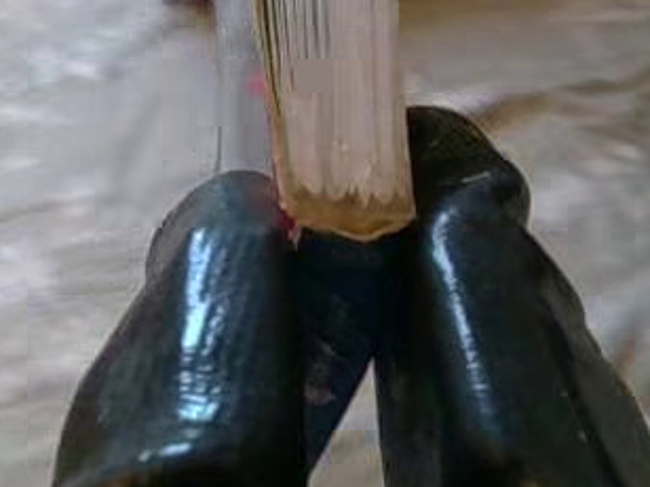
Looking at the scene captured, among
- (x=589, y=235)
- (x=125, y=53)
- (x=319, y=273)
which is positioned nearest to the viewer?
(x=319, y=273)

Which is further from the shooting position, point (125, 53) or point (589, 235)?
point (125, 53)

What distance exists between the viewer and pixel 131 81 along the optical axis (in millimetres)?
855

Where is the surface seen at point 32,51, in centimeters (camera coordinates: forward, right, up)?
(92.0, -32.6, 21.3)

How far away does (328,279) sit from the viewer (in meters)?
0.08

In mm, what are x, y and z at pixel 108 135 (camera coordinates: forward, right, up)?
(789, -207, 102)

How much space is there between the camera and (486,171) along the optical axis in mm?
80

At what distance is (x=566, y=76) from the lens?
775 millimetres

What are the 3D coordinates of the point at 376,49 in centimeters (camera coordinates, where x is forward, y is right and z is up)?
(7.7, 0.5, 1.8)

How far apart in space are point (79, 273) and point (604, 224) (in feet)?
1.31

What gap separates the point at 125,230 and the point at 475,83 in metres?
0.35

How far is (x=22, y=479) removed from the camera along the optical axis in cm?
50.4

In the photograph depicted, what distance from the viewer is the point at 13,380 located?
22.31 inches

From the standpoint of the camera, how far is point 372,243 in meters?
0.08

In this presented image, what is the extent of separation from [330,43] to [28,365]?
55.1 cm

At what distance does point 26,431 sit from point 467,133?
0.51 m

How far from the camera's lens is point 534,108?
747 mm

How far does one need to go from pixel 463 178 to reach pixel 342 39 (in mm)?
17

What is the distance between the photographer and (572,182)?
67.0 centimetres

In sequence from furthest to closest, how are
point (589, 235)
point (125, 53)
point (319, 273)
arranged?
point (125, 53) → point (589, 235) → point (319, 273)

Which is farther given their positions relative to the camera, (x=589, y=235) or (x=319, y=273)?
(x=589, y=235)
